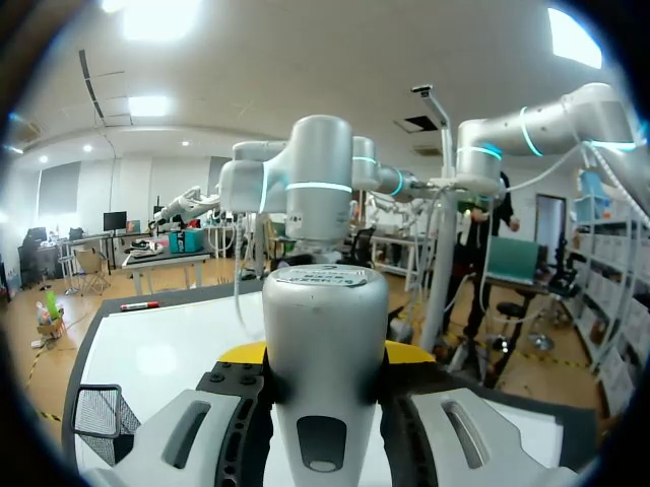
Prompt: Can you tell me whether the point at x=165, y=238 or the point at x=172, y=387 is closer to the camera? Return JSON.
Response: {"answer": "point at x=172, y=387"}

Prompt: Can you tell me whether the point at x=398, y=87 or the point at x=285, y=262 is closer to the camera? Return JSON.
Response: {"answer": "point at x=285, y=262"}

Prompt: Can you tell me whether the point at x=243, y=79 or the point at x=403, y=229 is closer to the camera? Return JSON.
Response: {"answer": "point at x=243, y=79"}

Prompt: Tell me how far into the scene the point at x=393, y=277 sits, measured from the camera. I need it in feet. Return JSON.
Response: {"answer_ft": 12.1}

